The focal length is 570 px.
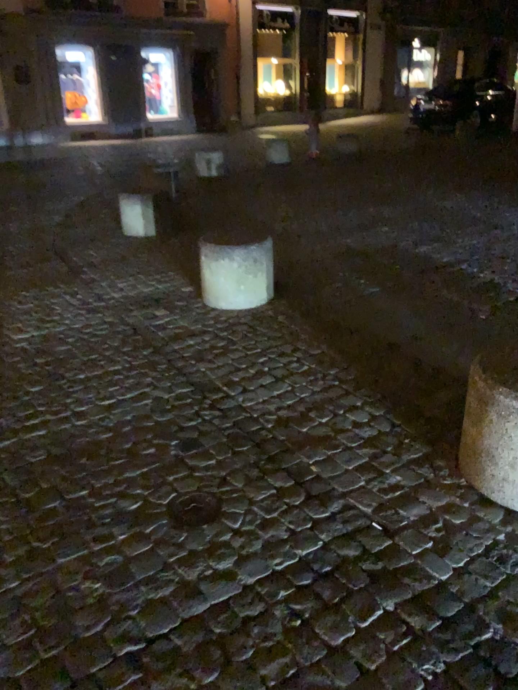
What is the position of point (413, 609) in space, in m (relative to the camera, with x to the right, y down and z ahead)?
(0.43, 0.75, 1.58)

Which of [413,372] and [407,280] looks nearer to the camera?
[413,372]

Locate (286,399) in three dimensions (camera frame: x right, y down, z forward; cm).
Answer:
(13, 28, 265)

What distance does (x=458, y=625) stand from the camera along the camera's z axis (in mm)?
1533

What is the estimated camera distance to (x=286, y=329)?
3.38 m

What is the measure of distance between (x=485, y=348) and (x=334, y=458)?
0.74 m

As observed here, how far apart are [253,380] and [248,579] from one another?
49.2 inches

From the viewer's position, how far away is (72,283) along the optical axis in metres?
4.23

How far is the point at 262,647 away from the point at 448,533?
722 millimetres

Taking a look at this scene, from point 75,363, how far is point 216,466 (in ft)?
3.95

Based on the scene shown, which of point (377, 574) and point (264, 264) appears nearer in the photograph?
point (377, 574)

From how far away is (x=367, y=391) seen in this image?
2.69 meters

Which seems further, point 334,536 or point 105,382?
point 105,382

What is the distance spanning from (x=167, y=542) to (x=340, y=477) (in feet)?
2.23

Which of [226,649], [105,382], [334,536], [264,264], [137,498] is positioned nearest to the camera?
[226,649]

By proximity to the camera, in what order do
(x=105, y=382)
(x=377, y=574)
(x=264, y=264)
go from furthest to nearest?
(x=264, y=264)
(x=105, y=382)
(x=377, y=574)

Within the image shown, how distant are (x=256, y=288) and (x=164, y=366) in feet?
3.29

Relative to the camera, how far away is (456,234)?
16.3ft

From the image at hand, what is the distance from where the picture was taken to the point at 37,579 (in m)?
1.67

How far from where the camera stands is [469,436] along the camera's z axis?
2010mm

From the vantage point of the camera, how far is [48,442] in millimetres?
2334

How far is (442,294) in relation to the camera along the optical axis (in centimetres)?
379

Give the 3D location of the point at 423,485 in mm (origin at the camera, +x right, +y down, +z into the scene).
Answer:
(594, 530, 2055)
